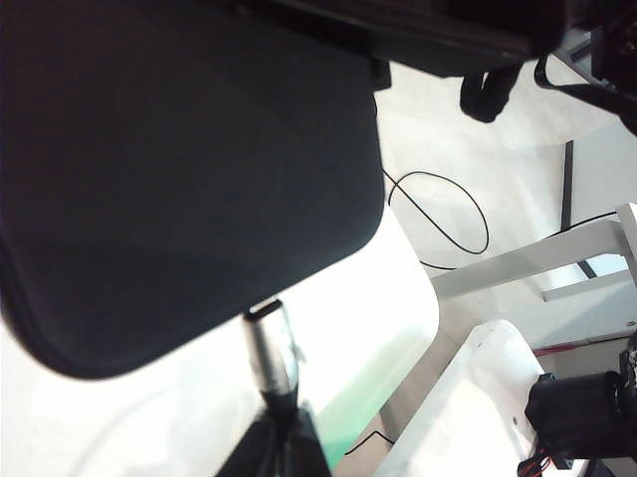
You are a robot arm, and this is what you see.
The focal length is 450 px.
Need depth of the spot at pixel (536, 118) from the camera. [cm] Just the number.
314

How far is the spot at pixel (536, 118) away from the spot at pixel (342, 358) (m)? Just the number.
3.27

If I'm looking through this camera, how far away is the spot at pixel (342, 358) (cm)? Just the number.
36

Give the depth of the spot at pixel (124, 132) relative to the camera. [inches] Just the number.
3

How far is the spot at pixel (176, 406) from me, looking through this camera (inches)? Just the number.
10

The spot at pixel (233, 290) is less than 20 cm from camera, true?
yes

